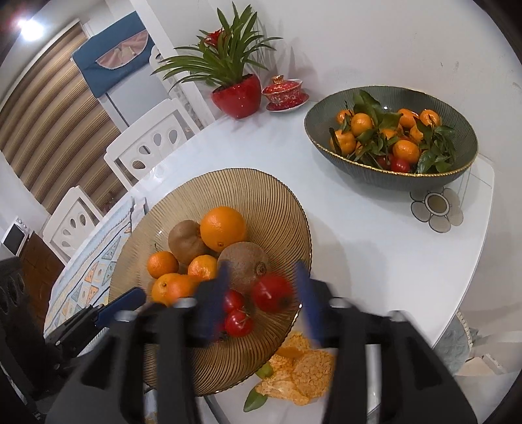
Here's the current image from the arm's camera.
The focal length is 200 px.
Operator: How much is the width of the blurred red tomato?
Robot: 3.8 cm.
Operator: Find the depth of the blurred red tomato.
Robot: 16.8 cm.
